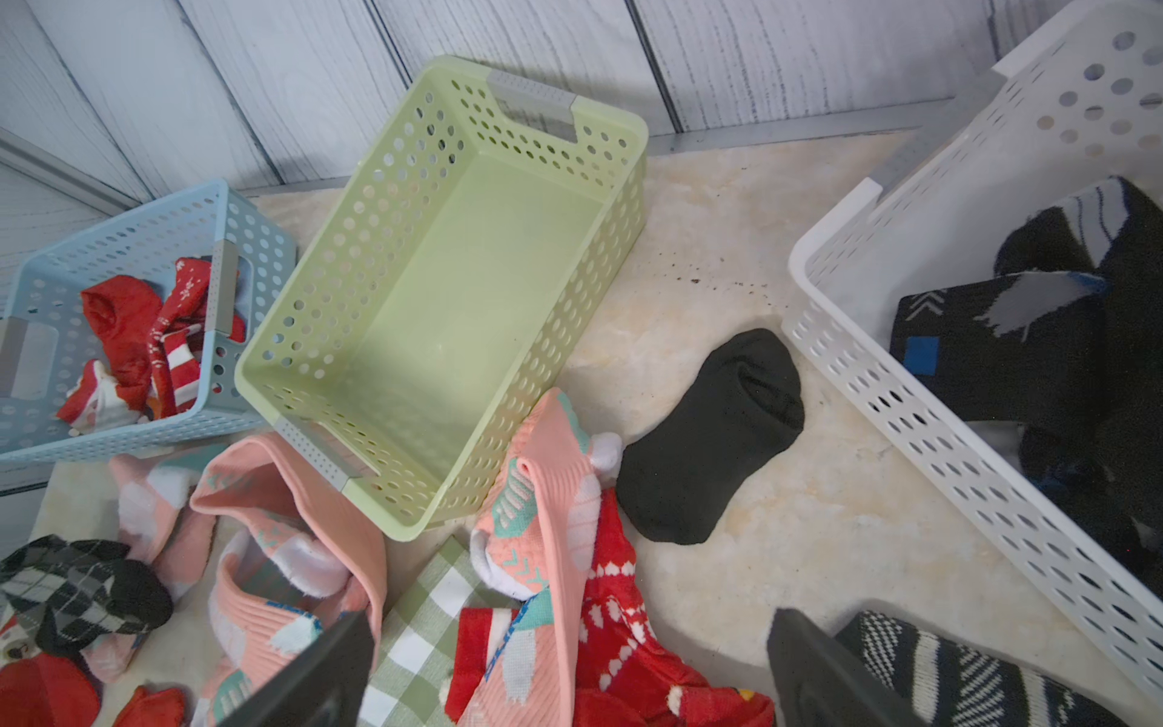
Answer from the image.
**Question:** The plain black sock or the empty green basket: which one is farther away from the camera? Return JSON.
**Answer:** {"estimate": "empty green basket"}

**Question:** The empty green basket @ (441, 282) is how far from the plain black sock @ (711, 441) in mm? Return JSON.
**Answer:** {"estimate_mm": 264}

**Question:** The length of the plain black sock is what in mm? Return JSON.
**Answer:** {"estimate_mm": 149}

